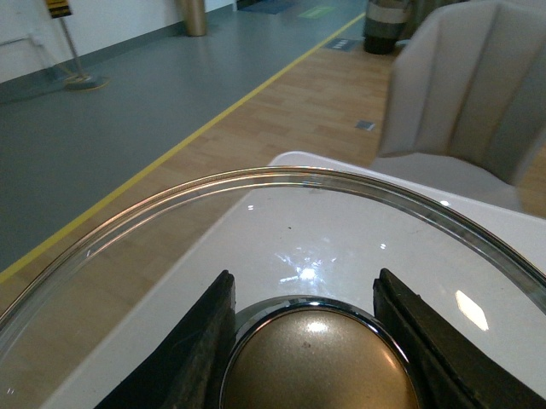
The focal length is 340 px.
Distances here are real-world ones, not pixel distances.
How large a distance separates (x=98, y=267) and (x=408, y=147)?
3.935 ft

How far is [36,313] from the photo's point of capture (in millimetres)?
136

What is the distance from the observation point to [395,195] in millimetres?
173

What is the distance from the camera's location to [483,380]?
0.061m

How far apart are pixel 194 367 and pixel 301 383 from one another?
2.3 centimetres

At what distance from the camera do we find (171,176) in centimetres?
195.5

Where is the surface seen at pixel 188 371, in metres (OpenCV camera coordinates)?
(-0.015, 0.030, 0.062)

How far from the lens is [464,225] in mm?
159

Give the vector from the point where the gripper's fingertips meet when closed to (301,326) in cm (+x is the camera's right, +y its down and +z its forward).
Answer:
(-0.2, 0.6, -2.4)

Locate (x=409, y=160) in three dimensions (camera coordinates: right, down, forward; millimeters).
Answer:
(474, -169, 1174)

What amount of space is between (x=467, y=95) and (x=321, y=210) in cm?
112.6

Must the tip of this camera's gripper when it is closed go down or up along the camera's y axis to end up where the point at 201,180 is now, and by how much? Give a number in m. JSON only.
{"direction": "up", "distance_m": 0.036}

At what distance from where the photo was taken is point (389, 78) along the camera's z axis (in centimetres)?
106.3

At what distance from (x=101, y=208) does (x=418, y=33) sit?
1.587m

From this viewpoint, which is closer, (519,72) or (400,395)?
(400,395)

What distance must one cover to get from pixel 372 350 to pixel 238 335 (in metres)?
0.030

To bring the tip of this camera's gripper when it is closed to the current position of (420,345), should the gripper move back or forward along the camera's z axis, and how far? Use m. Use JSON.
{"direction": "back", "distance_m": 0.029}

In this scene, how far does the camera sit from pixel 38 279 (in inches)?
5.32

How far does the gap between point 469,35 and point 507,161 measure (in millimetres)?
396

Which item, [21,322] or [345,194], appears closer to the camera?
[21,322]

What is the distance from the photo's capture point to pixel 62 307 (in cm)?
14.1

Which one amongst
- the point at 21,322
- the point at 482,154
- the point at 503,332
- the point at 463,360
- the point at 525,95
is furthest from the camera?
the point at 482,154

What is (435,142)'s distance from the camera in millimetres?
1170

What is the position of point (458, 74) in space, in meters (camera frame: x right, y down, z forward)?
(0.579, -0.419, 1.046)

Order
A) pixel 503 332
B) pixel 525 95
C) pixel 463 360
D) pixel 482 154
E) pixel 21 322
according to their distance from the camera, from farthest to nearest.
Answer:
pixel 482 154, pixel 525 95, pixel 503 332, pixel 21 322, pixel 463 360

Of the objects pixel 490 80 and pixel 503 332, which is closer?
pixel 503 332

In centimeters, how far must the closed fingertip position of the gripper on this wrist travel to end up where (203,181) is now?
9.1
